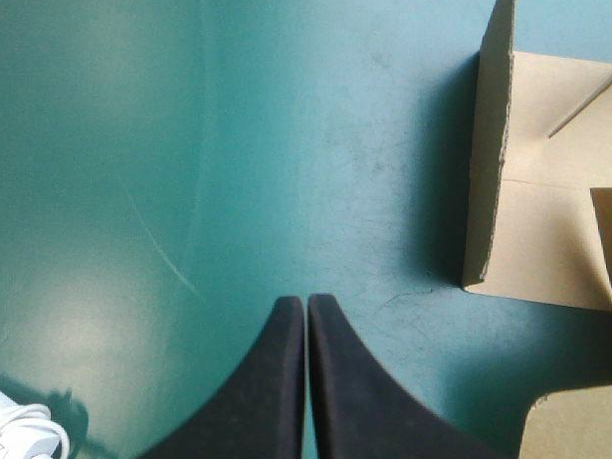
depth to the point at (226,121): 13.5 in
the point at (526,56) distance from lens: 13.9 in
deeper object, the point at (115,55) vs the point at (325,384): the point at (115,55)
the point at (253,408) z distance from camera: 2.9 in
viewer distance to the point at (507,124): 10.5 in
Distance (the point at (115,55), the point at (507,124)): 10.4 in
